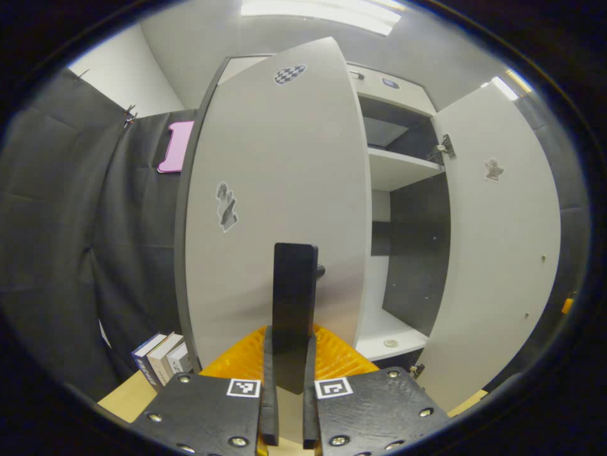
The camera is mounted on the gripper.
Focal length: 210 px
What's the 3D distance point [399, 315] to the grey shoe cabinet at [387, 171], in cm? 48.6 cm
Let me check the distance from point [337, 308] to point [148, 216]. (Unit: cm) 90.3 cm
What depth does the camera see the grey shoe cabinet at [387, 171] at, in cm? 45.3 cm
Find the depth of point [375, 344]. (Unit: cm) 39.6 cm
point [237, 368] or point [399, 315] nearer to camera Point [237, 368]
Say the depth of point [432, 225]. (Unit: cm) 44.3 cm
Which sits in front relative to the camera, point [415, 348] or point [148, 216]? Point [415, 348]
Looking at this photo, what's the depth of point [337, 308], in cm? 14.6 cm
